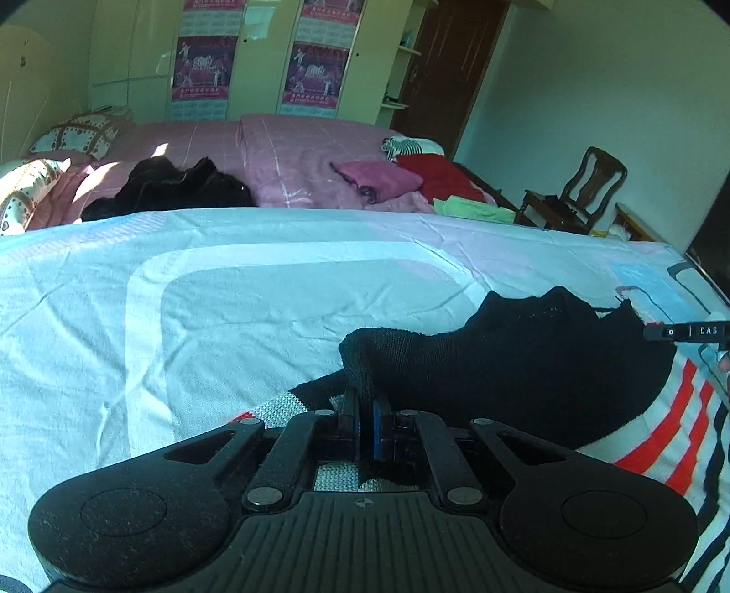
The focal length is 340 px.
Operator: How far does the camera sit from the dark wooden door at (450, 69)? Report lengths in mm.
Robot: Roughly 2449 mm.
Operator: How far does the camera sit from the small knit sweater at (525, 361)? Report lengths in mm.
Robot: Roughly 208 mm.
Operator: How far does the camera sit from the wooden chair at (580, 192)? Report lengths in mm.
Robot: Roughly 2024 mm.
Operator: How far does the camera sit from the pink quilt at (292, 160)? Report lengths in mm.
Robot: Roughly 998 mm.
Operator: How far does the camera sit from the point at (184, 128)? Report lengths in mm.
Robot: Roughly 1269 mm.
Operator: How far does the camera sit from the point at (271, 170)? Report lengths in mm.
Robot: Roughly 933 mm.
